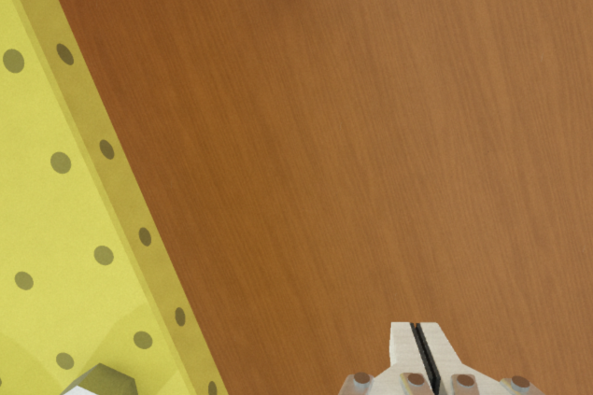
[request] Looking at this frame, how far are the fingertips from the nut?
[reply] I'd put it at 139 mm.
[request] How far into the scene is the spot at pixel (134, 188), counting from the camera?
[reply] The depth is 199 mm.
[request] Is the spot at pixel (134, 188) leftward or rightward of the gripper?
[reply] Left for the spot at pixel (134, 188).
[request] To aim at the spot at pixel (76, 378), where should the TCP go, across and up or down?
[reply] 153 mm to the left and 54 mm down to line up with the spot at pixel (76, 378).
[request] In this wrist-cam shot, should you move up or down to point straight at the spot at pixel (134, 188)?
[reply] Looks like up.
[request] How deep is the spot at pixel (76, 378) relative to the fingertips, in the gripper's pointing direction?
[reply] 35 mm along the approach axis.
